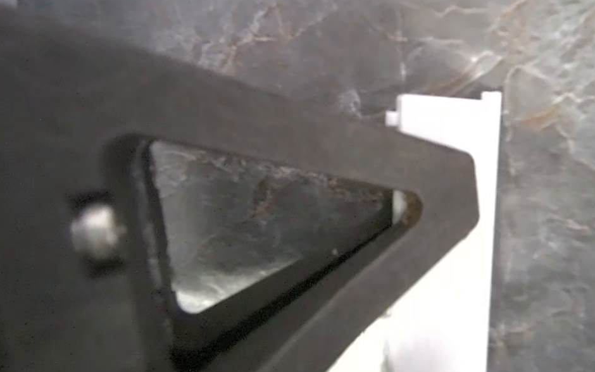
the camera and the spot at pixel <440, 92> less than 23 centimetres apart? Yes.
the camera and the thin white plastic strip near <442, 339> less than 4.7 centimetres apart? No.
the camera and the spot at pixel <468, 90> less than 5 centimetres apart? No.
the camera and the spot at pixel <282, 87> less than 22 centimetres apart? Yes.
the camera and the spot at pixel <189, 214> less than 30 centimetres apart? Yes.
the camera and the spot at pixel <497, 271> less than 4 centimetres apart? No.
